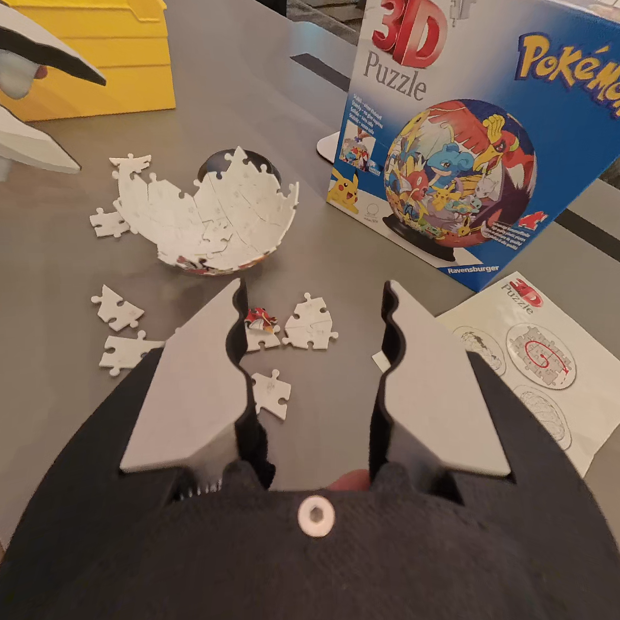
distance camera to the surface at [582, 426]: 231 mm
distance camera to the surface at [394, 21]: 200 mm
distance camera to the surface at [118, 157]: 332 mm
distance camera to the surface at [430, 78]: 208 mm
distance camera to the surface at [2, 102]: 322 mm
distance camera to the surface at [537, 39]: 166 mm
